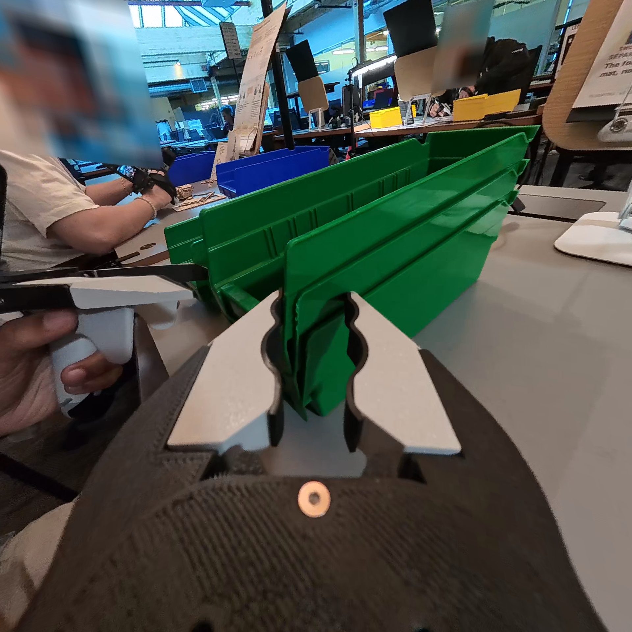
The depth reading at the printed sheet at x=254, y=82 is 38.7in.
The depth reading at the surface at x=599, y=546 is 5.3in.
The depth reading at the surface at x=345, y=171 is 9.3in.
